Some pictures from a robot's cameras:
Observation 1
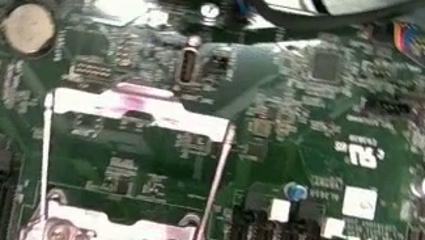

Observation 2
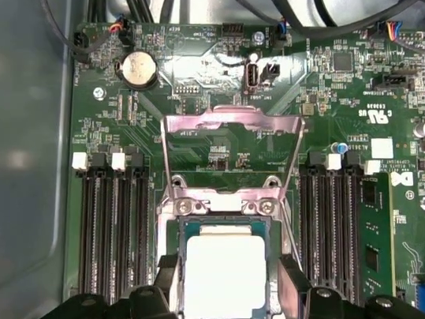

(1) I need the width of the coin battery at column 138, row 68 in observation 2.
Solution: 2.3cm
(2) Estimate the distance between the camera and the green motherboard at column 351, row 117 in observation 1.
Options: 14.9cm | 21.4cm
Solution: 21.4cm
